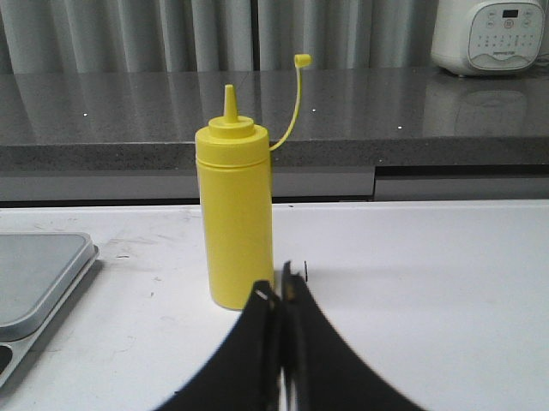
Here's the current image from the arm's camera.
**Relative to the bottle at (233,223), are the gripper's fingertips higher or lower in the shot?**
Lower.

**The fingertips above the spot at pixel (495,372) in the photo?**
Yes.

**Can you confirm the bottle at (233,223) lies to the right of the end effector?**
No.

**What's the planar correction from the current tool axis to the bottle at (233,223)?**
Left by 3.6 centimetres, down by 7.4 centimetres.

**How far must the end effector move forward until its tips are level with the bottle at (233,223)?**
~22.3 centimetres.

